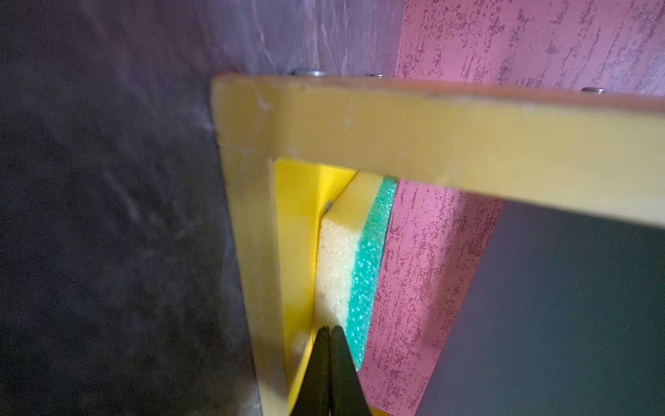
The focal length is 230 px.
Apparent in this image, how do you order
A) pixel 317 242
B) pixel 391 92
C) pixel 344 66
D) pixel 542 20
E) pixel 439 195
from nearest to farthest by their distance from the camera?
pixel 391 92, pixel 317 242, pixel 344 66, pixel 542 20, pixel 439 195

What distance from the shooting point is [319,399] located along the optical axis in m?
0.062

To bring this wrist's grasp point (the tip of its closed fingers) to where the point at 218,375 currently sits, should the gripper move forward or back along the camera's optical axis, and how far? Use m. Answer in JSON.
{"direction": "back", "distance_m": 0.032}

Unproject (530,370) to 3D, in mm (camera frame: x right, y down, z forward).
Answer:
(117, 90, 137)

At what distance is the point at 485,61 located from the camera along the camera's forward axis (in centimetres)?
31.2

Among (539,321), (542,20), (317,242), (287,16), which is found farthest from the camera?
(542,20)

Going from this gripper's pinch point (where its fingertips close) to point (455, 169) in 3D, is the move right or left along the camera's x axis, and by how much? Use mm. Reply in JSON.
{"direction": "right", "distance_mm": 18}

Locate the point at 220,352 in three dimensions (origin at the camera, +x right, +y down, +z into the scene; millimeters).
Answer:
(-29, 37, 63)

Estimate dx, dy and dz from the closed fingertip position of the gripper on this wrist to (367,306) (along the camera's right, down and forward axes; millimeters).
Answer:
(15, -12, 1)

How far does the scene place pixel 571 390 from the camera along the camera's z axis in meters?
0.106

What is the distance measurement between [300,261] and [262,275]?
14 mm

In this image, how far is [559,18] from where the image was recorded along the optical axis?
27.5 cm

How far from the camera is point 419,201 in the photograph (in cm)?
41.2

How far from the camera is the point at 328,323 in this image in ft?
0.308

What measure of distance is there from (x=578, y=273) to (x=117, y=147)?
0.180m

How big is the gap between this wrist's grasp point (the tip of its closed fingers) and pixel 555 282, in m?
0.132

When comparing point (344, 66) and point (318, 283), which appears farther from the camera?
point (344, 66)

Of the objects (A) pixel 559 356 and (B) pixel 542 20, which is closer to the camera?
(A) pixel 559 356

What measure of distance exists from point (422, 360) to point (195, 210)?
64.2 centimetres

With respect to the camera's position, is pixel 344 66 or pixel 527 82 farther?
pixel 527 82

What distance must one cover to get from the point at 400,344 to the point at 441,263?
0.233m

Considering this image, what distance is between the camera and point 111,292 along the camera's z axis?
1.35 inches

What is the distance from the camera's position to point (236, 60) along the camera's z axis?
48mm

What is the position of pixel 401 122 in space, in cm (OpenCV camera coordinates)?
(1.0, -1.1, 3.4)

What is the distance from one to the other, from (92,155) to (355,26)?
12.7cm

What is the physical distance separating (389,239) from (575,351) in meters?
0.354

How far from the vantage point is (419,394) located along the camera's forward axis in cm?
58.8
